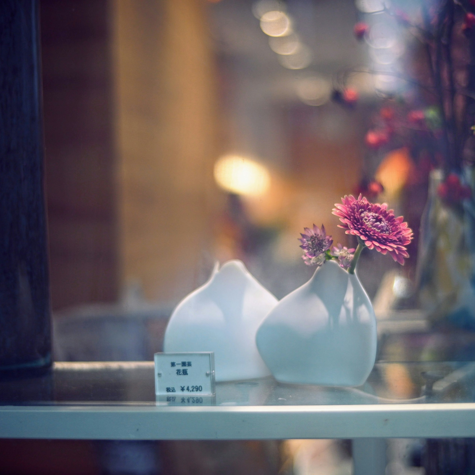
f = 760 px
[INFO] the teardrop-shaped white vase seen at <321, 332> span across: 0.125 m
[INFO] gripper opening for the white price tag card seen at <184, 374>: 0.057 m
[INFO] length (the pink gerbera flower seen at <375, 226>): 0.086 m
